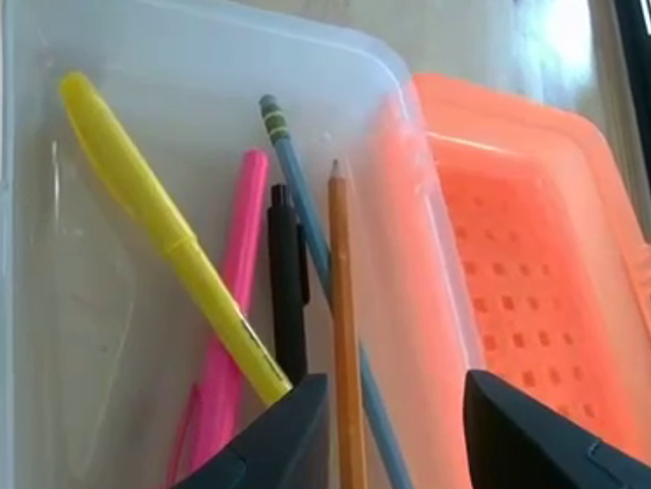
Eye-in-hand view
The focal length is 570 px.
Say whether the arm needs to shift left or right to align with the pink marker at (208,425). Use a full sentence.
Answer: Measured against the claw, the pink marker at (208,425) lies left.
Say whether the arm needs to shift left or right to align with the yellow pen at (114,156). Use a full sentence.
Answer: Measured against the claw, the yellow pen at (114,156) lies left.
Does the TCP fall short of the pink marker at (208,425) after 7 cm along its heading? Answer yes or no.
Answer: No
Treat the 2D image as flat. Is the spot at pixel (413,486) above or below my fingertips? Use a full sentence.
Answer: In the 2D image, the spot at pixel (413,486) is below the fingertips.
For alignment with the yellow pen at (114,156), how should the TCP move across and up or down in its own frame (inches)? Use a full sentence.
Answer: To line the gripper up with the yellow pen at (114,156) in its own frame, it should move 2.9 in to the left and 1.5 in up.
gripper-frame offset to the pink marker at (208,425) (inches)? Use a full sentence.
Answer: Using the gripper's own axes, the move from the fingertips to the pink marker at (208,425) is 1.8 in to the left, 1.2 in down and 1.4 in forward.
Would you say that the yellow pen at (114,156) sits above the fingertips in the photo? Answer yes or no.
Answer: Yes.
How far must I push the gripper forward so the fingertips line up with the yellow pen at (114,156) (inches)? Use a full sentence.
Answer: Along where the gripper points, the separation between its tips and the yellow pen at (114,156) is 2.7 in.
